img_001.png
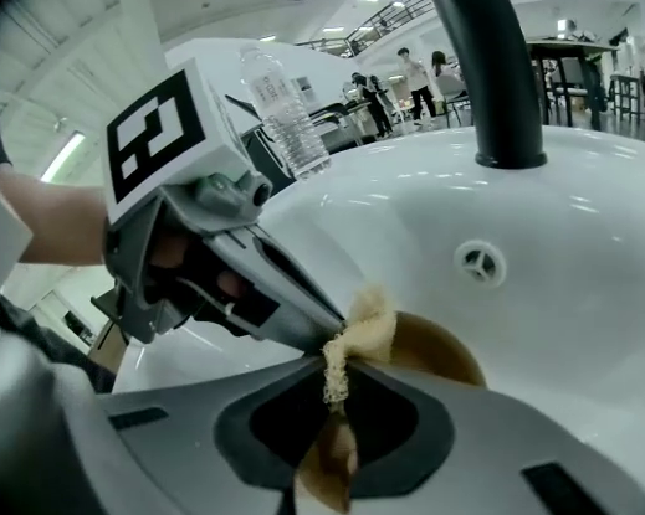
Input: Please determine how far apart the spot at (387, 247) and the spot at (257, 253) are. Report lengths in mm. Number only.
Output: 102
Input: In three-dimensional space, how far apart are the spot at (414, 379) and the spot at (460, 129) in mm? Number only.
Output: 195
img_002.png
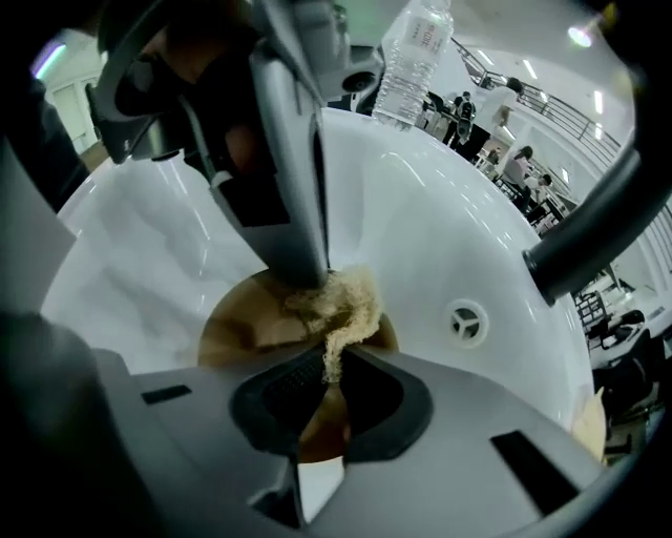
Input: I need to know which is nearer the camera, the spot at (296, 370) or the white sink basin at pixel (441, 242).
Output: spot at (296, 370)
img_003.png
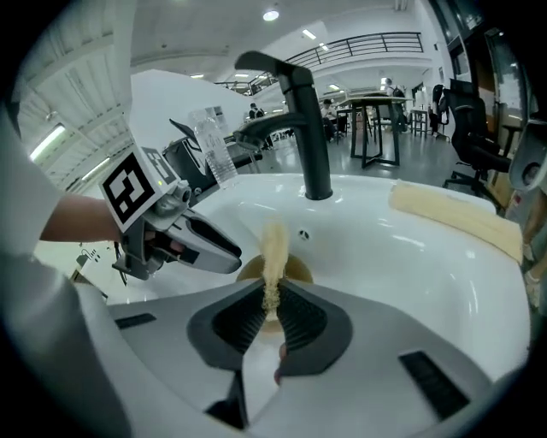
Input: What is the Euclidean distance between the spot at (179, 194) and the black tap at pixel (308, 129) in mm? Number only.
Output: 183
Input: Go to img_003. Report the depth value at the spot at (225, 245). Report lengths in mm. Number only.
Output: 189
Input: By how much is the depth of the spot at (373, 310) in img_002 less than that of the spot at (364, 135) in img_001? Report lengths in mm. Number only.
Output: 771
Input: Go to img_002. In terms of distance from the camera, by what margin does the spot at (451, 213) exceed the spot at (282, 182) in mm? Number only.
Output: 63
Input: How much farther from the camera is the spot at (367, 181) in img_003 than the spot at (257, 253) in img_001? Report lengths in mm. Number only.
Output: 83
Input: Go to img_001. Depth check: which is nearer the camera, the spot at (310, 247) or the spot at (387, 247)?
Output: spot at (387, 247)
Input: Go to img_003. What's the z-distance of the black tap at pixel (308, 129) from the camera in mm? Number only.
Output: 138
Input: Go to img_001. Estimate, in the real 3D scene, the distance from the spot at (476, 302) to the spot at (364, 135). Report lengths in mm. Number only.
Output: 1051
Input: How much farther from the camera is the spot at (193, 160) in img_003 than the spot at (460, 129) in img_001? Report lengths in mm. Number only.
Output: 1896
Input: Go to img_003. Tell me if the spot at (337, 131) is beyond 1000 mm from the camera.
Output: yes
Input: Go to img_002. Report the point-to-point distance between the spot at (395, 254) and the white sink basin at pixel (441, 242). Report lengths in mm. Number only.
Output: 38
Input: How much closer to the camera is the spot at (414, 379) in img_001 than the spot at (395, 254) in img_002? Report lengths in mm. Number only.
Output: 60
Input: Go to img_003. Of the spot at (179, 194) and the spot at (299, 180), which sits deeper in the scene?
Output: spot at (299, 180)
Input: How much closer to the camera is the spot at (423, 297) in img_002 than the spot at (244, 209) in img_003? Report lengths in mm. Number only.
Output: 179
